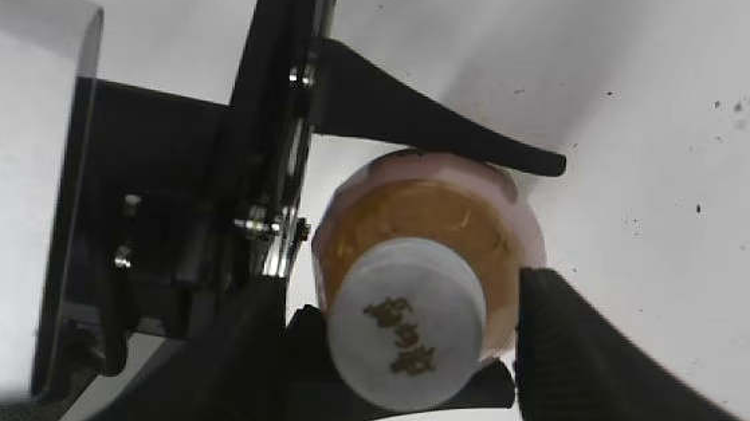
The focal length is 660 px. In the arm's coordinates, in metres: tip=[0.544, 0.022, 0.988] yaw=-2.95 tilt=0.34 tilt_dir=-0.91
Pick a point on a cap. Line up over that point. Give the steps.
Cap: pixel (407, 325)
Where the gripper would land: (403, 320)
Offset right in the picture ≈ 0.003 m
Offset up in the picture ≈ 0.005 m
Picture right, in the arm's axes = (cos(yaw), sin(yaw)) = (cos(-2.95), sin(-2.95)) = (-0.982, -0.190)
Picture up, in the arm's axes = (-sin(yaw), cos(yaw)) = (0.190, -0.982)
Move = offset right × picture right + offset up × picture up = 0.003 × (-0.982, -0.190) + 0.005 × (0.190, -0.982) = (-0.002, -0.005) m
Goal = tip + move = (0.544, 0.022) + (-0.002, -0.005) = (0.542, 0.017) m
Length of the move = √((-0.002)² + (-0.005)²) = 0.005 m
Lined up already (within 0.02 m)? 0.005 < 0.02, so yes
